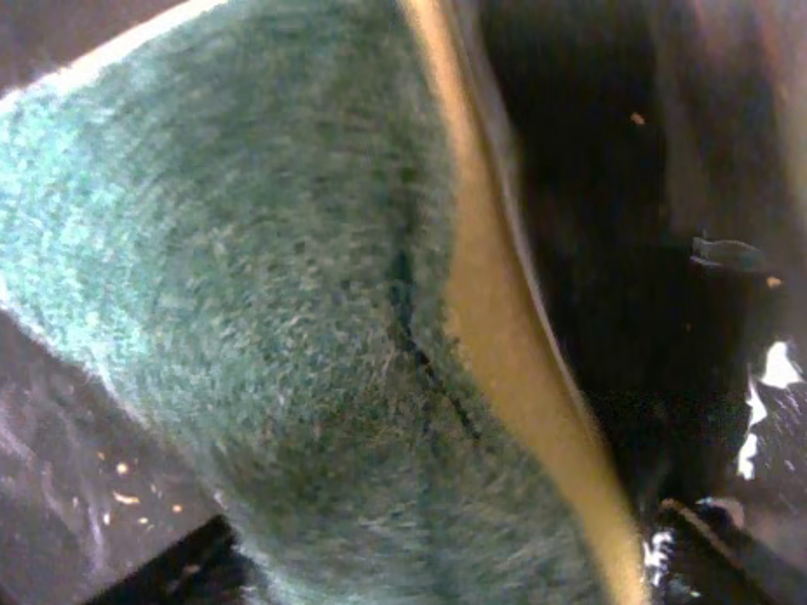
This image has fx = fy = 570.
Q: whats the distance to the sponge at (265, 297) from the gripper fingers
Round it.
A: about 5 cm
